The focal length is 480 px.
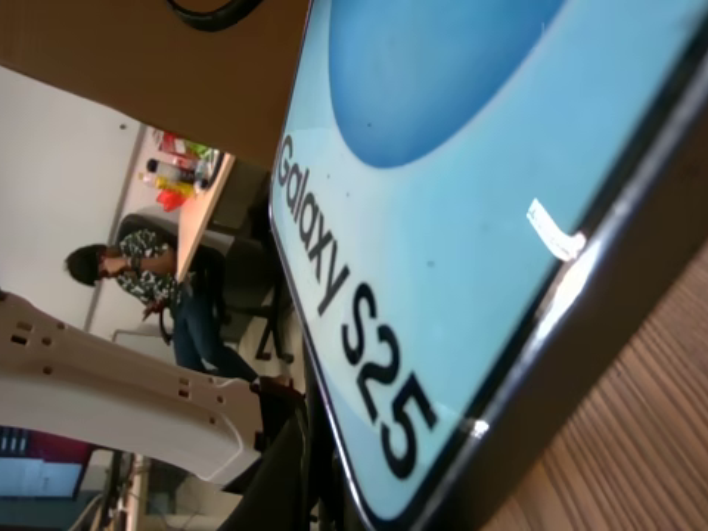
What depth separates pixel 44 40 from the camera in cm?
57.8

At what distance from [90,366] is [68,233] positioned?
2.485 meters

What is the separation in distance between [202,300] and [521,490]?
2193 millimetres

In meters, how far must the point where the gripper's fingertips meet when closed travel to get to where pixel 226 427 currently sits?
0.260

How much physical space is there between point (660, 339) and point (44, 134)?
97.91 inches

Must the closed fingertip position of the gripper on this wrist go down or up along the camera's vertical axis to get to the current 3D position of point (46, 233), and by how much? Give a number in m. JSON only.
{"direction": "up", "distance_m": 0.196}

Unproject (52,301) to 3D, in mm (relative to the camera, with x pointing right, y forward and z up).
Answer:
(-1662, 2532, -199)

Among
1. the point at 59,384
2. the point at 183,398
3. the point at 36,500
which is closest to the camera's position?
the point at 59,384

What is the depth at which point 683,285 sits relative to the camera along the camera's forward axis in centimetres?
27.8

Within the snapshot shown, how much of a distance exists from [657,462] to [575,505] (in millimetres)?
59

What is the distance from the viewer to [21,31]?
0.564 metres

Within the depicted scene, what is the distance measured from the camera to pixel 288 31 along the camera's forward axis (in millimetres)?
685

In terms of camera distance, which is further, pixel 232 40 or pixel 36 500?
pixel 36 500

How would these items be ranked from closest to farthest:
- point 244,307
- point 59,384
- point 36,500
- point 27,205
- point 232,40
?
point 59,384 < point 232,40 < point 36,500 < point 27,205 < point 244,307

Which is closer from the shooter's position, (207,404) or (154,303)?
(207,404)

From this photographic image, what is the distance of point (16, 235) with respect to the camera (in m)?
2.281

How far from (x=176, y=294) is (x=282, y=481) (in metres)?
2.505

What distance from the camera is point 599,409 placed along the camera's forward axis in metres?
0.302

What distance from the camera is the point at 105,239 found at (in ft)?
8.081

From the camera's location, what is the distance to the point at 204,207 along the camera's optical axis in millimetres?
2053

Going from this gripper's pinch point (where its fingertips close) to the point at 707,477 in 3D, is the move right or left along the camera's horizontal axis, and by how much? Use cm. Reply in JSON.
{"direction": "right", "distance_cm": 18.3}

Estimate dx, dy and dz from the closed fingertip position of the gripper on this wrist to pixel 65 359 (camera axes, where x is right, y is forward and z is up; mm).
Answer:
(-164, 175, -20)

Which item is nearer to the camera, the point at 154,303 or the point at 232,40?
the point at 232,40

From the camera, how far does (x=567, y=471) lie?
0.310m

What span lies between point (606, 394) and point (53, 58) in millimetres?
709

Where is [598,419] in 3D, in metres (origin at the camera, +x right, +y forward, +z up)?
(0.150, 0.301, -0.095)

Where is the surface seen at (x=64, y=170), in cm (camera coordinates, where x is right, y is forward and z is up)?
(-138.9, 220.2, 45.6)
